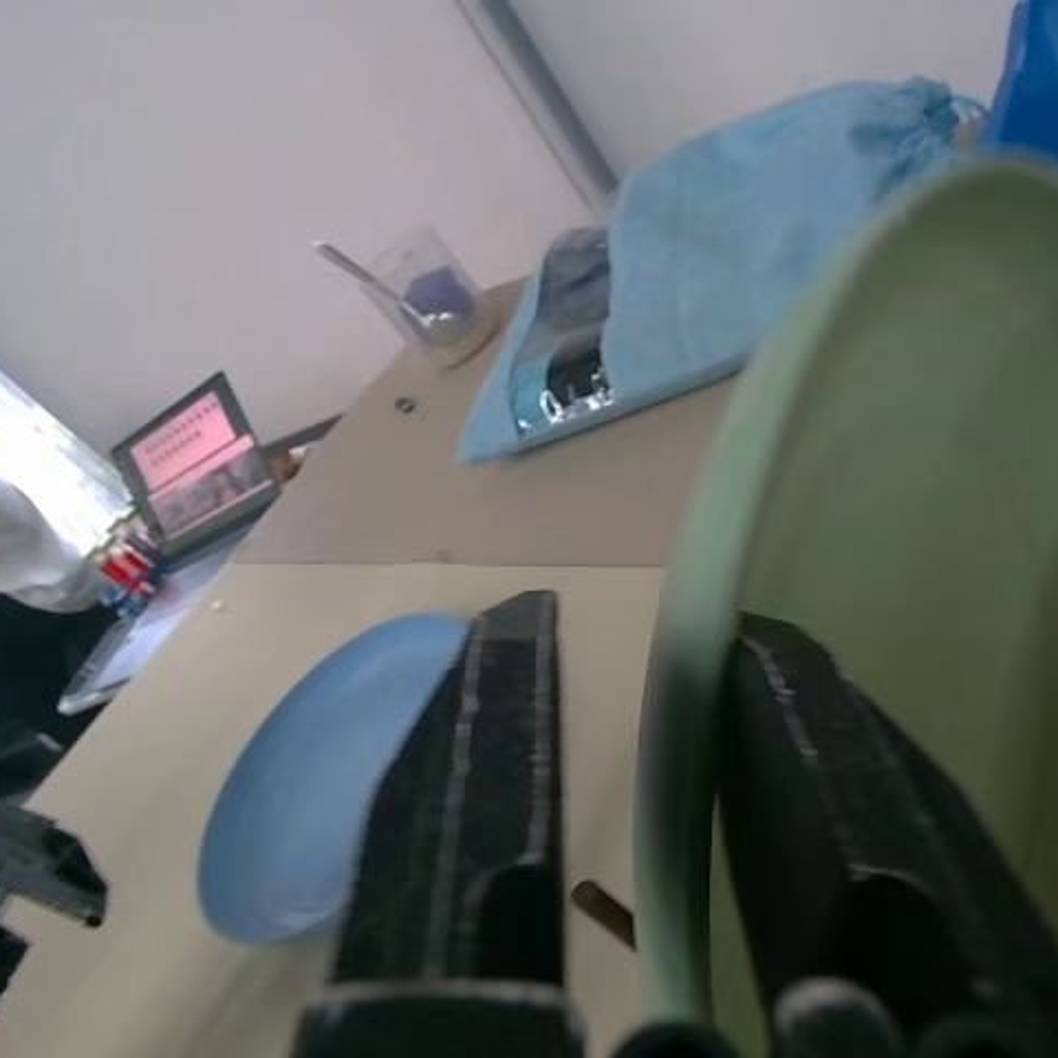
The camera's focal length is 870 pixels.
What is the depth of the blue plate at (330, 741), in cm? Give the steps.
Physical size ≈ 17.7 cm
Endpoints: (238, 942), (384, 624)
Apparent size = √((384 - 238)² + (942 - 624)²) = 350 px
Depth = focal length × physical size / apparent size = 870 × 17.7 / 350 = 44.0 cm
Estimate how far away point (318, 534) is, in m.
0.732
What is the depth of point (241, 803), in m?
0.473
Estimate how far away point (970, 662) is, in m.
0.156
